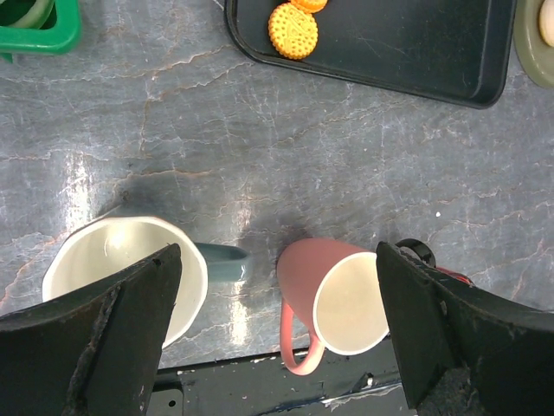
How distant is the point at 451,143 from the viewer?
415mm

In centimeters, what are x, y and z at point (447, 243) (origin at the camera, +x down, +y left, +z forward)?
(4.5, -21.2, 43.3)

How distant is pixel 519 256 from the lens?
0.495m

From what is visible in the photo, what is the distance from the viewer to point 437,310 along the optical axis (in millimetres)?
90

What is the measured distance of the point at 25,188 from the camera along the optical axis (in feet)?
0.834

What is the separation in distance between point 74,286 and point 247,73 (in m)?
0.221

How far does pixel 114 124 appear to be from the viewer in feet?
0.893

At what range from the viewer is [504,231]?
18.68 inches

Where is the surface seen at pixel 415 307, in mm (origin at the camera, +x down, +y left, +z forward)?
(30, -41, 104)

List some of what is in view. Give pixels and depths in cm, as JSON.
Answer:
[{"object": "whitish mug", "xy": [105, 261], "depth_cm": 28.1}, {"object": "pink mug", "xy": [342, 299], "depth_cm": 30.4}]

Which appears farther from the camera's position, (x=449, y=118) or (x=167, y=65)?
(x=449, y=118)

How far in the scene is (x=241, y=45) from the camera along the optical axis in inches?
10.99

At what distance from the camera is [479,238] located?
456mm

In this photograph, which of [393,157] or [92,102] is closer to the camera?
[92,102]

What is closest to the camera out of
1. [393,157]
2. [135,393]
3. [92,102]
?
[135,393]

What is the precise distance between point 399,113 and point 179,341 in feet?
1.085

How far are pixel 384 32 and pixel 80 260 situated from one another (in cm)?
35.5

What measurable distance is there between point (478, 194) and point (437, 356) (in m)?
0.420
